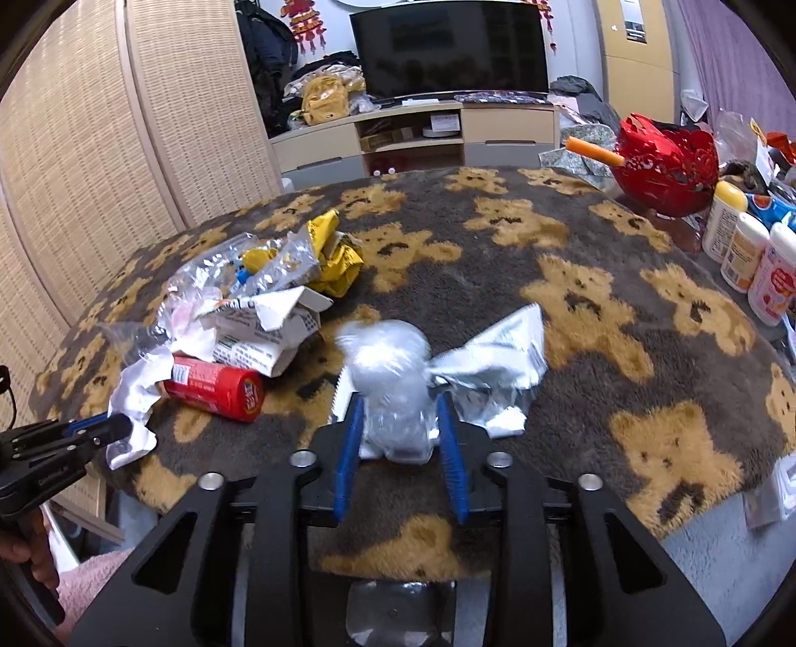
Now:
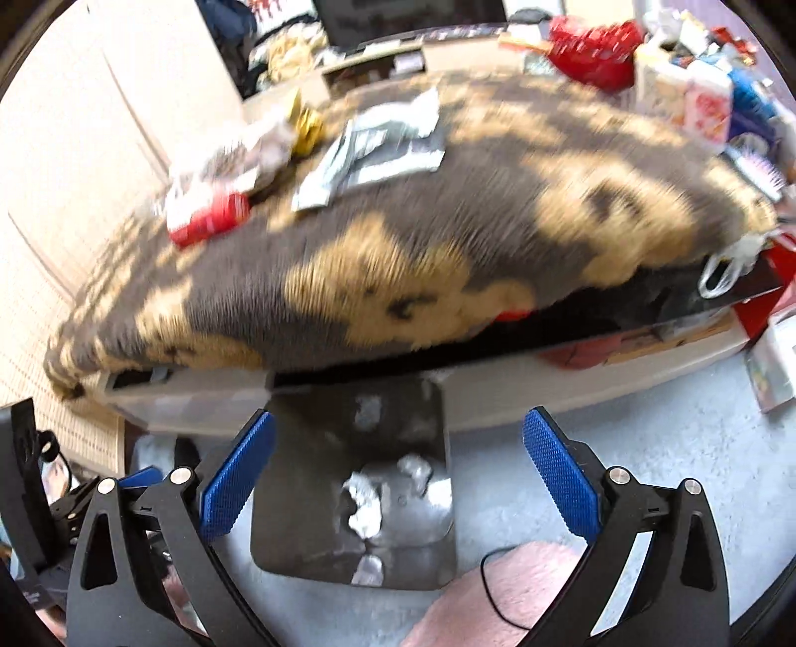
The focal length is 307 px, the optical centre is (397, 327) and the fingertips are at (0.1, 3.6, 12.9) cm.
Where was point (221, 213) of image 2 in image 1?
[227, 399]
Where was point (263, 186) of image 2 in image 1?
[283, 366]
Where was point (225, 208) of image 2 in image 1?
[234, 397]
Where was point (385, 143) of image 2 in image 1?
[478, 389]
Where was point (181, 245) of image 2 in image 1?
[179, 400]
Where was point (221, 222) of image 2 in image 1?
[229, 410]
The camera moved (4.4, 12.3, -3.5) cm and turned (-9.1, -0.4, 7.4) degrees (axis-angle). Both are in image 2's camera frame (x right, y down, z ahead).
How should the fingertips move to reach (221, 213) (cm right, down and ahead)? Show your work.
Same point in image 1: (227, 399)
Lens distortion: too large to triangulate
Depth ≈ 20.6 cm
Right of the camera ≈ -14.2 cm
Down from the camera ≈ -9.2 cm
Offset = (right, down, depth) − fingertips = (-14.2, -9.2, 20.6) − (0.1, 3.6, 12.9) = (-14.3, -12.8, 7.7) cm
Between the fingers? no
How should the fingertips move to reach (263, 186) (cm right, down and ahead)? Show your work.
Same point in image 1: (283, 366)
Lens distortion: too large to triangulate
Depth ≈ 22.1 cm
Right of the camera ≈ -11.2 cm
Down from the camera ≈ -11.9 cm
Offset = (right, down, depth) − fingertips = (-11.2, -11.9, 22.1) − (0.1, 3.6, 12.9) = (-11.3, -15.5, 9.2) cm
Between the fingers? no
